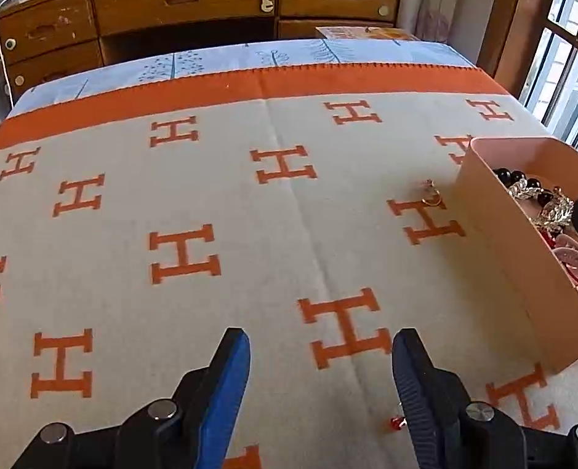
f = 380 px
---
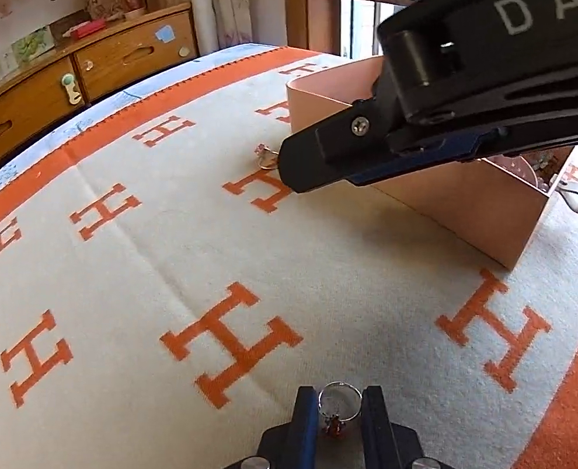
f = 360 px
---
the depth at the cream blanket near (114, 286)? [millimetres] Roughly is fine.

174 mm

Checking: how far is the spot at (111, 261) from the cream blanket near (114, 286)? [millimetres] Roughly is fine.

20 mm

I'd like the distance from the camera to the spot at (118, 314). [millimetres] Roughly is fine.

161 mm

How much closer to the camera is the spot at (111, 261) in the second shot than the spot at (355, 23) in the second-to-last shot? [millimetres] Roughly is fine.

736 mm

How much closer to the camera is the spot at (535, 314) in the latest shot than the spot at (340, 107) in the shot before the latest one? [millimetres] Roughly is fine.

226 mm

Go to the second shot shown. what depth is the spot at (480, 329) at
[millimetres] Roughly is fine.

134 mm

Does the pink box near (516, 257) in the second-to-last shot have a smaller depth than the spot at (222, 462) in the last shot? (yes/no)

No

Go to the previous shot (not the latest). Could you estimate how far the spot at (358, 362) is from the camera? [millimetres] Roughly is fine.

194 mm

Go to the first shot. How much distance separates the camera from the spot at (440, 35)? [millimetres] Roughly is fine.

920 mm

